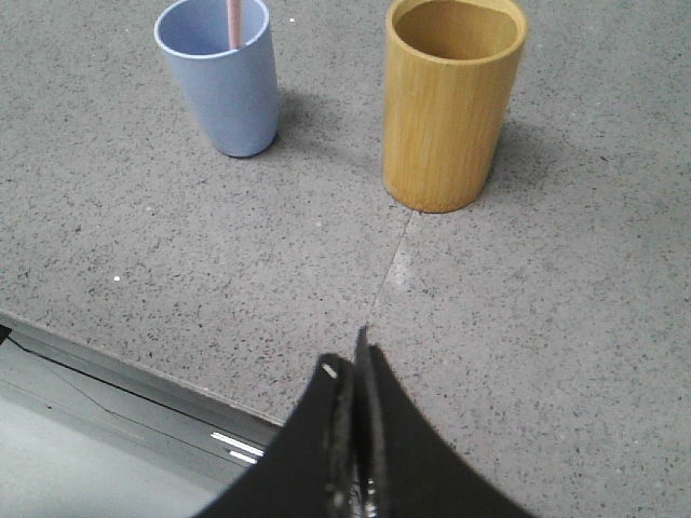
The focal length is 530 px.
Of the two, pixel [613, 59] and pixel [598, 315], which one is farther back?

That would be pixel [613, 59].

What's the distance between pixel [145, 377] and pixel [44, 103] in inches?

Best guess: 12in.

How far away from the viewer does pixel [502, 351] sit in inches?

13in or so.

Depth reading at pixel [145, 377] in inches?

14in or so.

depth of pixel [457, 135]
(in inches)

Its depth is about 13in.

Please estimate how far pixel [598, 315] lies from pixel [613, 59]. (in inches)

Estimated: 11in.

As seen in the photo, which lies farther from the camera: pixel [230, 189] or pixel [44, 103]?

Pixel [44, 103] is further away.

